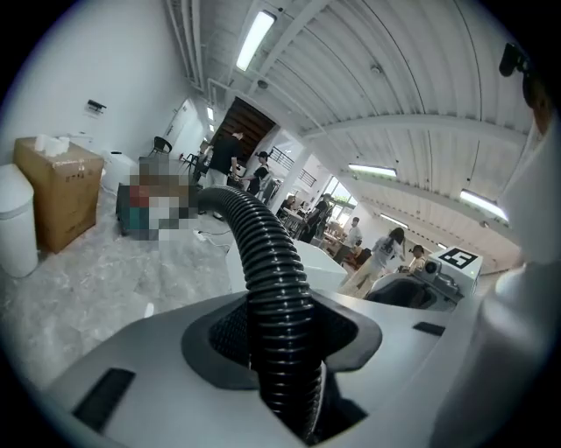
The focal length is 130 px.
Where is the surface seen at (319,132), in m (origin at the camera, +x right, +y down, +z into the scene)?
(0.900, -2.095, 2.556)

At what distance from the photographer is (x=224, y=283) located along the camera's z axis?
1225mm

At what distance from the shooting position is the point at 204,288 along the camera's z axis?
1033mm

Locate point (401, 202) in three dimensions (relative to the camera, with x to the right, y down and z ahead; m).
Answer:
(3.826, -0.726, 3.284)

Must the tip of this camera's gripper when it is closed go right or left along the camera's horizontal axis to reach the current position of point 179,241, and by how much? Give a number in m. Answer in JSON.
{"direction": "left", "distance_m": 1.189}

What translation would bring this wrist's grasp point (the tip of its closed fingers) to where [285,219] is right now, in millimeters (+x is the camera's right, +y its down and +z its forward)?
(180, -254, 4068)

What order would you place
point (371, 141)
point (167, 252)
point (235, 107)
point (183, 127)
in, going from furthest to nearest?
point (183, 127) → point (235, 107) → point (371, 141) → point (167, 252)

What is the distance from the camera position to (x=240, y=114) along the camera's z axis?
2973mm

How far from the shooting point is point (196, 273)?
1.125 meters

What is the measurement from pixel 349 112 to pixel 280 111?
5.553ft

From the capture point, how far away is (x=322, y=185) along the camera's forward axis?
5143mm

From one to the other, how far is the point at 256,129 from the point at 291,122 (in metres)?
1.154

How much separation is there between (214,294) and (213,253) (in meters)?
0.628

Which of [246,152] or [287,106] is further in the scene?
[246,152]

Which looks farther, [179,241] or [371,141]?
[371,141]

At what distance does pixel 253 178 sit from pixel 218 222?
3.844 ft

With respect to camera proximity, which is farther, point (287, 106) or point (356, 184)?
point (356, 184)

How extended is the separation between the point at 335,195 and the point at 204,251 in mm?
5061

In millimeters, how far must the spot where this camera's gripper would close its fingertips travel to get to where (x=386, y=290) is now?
141

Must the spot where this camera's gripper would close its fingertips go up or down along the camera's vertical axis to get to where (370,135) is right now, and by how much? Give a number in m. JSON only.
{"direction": "up", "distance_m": 1.740}

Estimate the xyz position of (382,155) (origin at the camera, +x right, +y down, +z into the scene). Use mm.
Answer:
(2150, -1469, 2163)

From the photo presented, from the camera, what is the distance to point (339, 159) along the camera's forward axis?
3529mm

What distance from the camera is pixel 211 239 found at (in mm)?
1809

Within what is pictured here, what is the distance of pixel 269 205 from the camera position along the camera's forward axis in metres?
3.794

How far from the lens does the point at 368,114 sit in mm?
1487

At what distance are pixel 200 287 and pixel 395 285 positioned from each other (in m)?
1.311

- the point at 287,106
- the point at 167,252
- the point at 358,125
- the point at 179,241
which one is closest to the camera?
the point at 167,252
